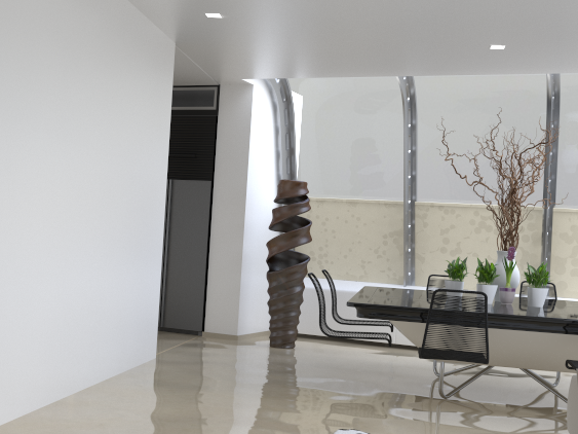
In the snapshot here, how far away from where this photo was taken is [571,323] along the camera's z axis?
6141 millimetres

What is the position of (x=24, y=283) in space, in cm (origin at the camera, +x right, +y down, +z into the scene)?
(-156, 39, 528)

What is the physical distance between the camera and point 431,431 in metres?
5.83

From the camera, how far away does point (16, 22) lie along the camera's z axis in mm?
5022

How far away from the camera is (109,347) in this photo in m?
6.94

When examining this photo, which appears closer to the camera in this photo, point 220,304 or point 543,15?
point 543,15

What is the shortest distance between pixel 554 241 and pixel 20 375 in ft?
22.5

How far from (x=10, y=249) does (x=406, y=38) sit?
4059 mm

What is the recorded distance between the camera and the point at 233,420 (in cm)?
570

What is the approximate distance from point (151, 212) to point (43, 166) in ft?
8.08

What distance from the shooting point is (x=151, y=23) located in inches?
300

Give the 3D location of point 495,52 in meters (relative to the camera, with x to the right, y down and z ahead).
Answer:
(1.78, -1.41, 8.13)

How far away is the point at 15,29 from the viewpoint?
16.4 ft

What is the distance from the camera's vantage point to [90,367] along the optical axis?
6533 mm

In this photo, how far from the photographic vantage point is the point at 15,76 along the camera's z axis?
504 centimetres

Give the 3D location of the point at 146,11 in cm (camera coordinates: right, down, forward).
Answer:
(-114, -163, 729)

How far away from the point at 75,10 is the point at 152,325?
324 centimetres

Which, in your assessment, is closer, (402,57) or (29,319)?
(29,319)

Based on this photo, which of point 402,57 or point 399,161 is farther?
point 399,161

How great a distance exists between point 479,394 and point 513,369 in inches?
78.5

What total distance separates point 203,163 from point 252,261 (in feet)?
4.18

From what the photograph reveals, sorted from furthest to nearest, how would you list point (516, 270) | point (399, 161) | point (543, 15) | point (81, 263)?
point (399, 161) → point (516, 270) → point (543, 15) → point (81, 263)

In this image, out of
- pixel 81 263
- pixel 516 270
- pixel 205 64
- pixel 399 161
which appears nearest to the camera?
pixel 81 263
